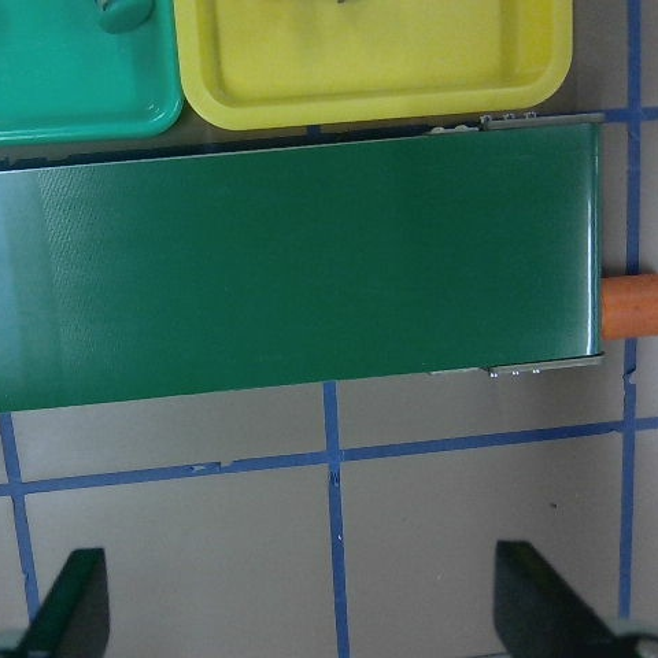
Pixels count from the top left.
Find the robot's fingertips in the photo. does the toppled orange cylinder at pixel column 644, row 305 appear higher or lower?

higher

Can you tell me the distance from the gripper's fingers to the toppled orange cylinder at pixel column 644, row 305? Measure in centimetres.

40.5

